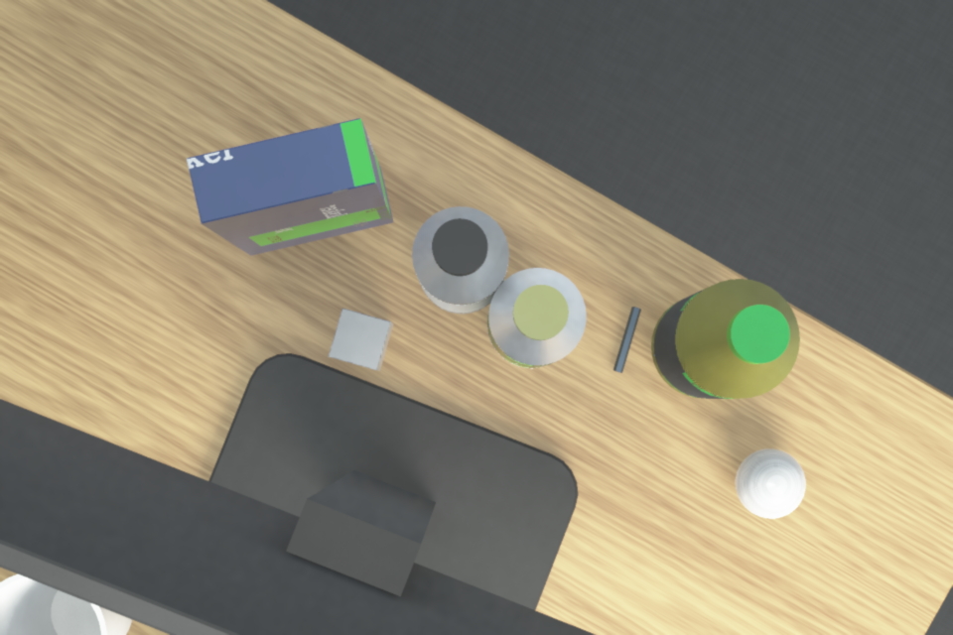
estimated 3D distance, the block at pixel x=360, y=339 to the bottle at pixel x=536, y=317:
15.2 cm
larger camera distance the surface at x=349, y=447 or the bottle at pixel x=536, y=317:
the surface at x=349, y=447
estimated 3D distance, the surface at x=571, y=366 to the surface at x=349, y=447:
14.9 cm
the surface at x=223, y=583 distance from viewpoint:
54.8 cm
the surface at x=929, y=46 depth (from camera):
160.2 cm
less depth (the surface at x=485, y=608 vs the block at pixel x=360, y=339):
the surface at x=485, y=608
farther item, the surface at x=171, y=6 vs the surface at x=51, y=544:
the surface at x=171, y=6
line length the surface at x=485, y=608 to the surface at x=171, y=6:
45.4 cm
